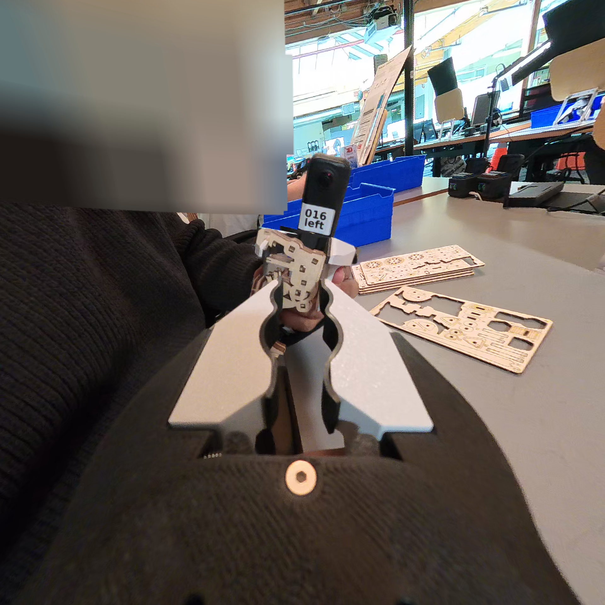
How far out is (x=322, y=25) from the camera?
15.770 feet

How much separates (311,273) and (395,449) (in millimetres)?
103

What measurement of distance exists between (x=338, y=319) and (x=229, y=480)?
6.5 cm

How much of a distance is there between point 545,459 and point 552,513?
3.2cm

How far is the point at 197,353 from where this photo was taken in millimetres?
83

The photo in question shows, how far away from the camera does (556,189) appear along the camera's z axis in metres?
0.561

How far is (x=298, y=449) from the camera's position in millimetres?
212

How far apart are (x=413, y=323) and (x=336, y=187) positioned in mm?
178

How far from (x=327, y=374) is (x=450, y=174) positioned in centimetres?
387.9

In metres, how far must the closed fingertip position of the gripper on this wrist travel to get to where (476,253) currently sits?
0.397

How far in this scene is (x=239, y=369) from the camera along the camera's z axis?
0.256 feet

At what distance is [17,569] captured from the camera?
12.6 cm

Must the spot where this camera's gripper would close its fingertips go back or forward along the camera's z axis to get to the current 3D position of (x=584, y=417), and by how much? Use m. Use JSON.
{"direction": "forward", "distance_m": 0.026}

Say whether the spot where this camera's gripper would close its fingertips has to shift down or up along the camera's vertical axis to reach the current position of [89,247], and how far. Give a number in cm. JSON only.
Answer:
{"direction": "up", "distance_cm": 2.9}

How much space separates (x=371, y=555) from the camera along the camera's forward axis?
41 mm

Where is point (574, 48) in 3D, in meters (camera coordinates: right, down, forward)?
(1.450, -1.354, 1.352)

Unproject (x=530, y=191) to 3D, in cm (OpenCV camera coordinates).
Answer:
(51.5, -25.2, 57.4)

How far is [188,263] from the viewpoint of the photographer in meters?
0.387

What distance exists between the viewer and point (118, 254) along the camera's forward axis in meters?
0.219

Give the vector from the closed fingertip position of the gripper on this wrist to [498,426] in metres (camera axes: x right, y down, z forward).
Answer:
(0.144, 0.105, 0.033)

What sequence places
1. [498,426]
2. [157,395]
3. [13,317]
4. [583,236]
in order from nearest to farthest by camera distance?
[157,395] < [13,317] < [498,426] < [583,236]

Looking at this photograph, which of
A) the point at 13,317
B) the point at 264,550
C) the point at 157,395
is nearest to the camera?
the point at 264,550

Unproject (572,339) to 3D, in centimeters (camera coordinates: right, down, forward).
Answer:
(25.0, 3.5, 23.5)

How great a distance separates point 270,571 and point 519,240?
0.552 metres

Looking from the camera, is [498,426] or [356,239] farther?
[356,239]

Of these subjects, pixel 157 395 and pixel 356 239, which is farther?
pixel 356 239
